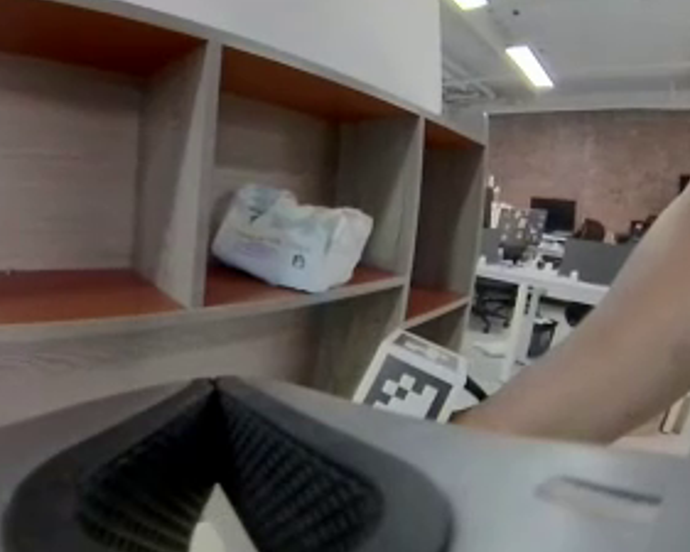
Please tell me the depth of the white packet at column 293, row 236 as seen from the camera. Answer in m. A rough figure will do. Leave out the unit.
=> 0.36
Distance from pixel column 99, row 381 to pixel column 305, row 222 (m)? A rough figure will do. Leave out the unit.
=> 0.28
Going by depth from the camera, is pixel column 519, row 236 the nearer one relative to pixel column 305, row 222? Reply YES or NO.
=> NO
In terms of distance to the camera, which is greater: pixel column 99, row 381 or pixel column 472, row 13?
=> pixel column 472, row 13
